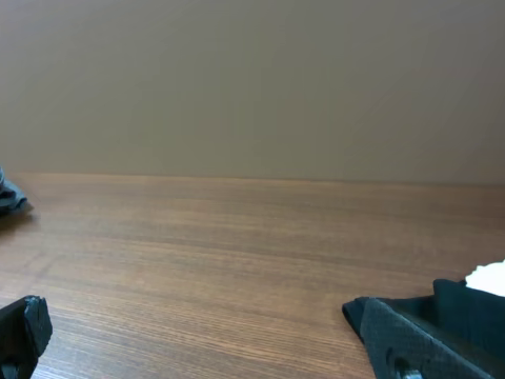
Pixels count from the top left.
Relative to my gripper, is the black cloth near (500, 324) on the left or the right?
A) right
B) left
A
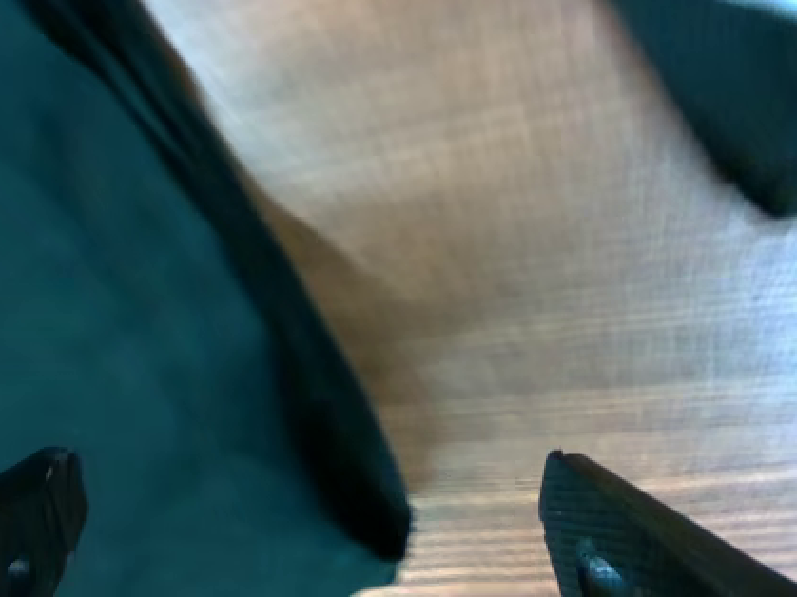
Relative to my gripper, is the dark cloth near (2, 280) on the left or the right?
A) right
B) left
B
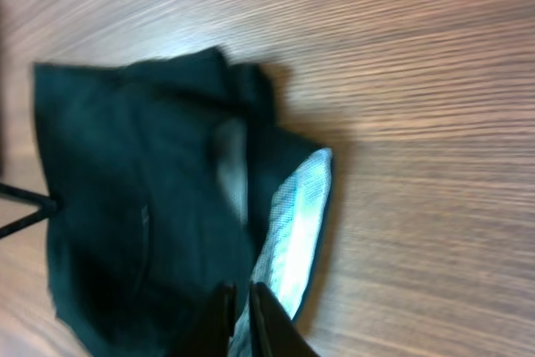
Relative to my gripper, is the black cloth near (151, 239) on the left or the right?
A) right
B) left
B
